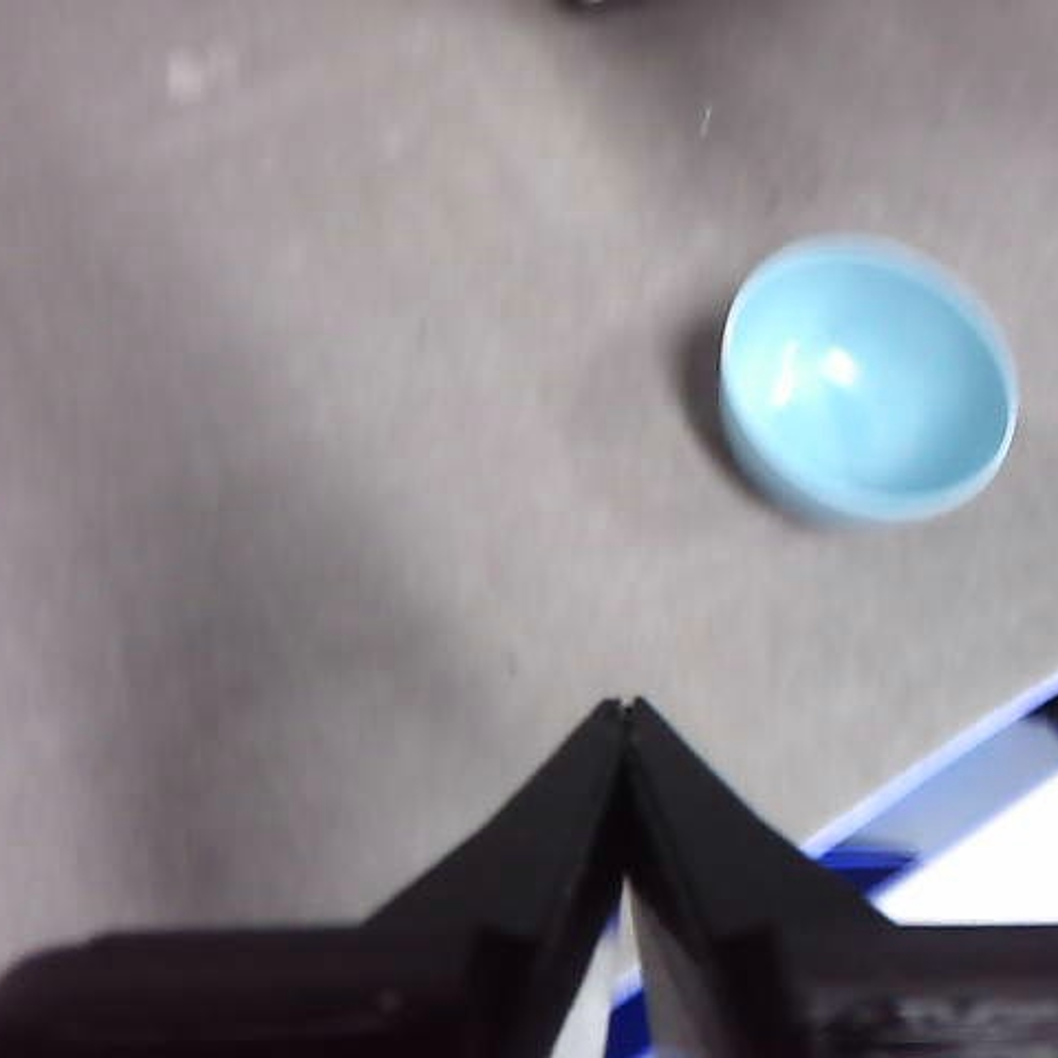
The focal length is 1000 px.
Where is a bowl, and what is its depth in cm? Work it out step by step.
Pixel: (867, 378)
Opposite edges: (719, 380), (1015, 380)
Span in the image = 1015 − 719 = 296 px
Real span ≈ 12.1 cm
Distance from the camera = focal length × real span / span in the image = 1000 × 12.1 / 296 = 40.9 cm
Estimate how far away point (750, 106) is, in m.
0.516
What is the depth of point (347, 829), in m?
0.343
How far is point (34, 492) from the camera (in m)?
0.372
